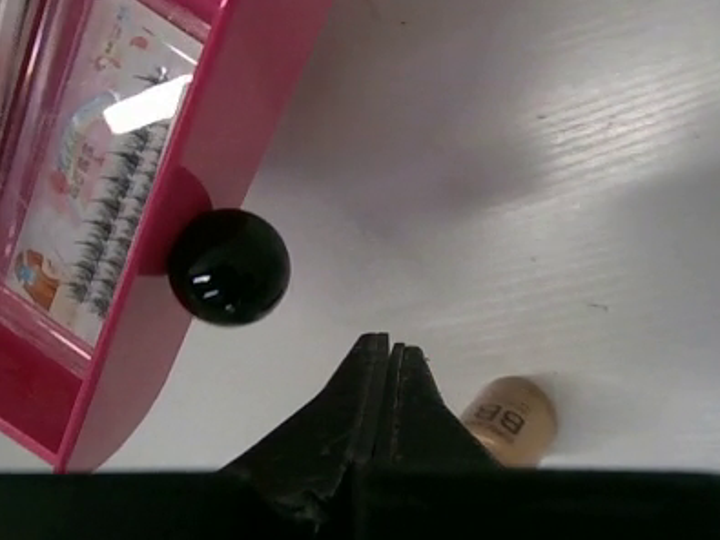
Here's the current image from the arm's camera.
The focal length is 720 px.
Prompt: Not the pixel distance, the real one: how far is the spot at x=719, y=456 from the spot at x=662, y=238?
Response: 0.088 m

Prompt: Which would the camera see as farther away: the spot at x=318, y=249 or the spot at x=719, y=456?
Response: The spot at x=318, y=249

Prompt: What is the depth value of the spot at x=411, y=39?
Response: 0.286 m

Prompt: What's the z-distance of the spot at x=24, y=227 from the camera?
Response: 0.232 m

